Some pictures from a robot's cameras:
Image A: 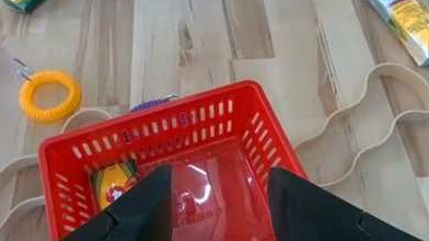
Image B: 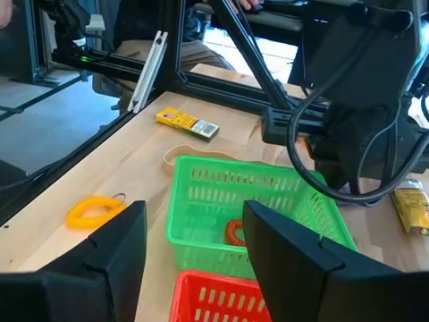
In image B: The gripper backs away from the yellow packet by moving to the left.
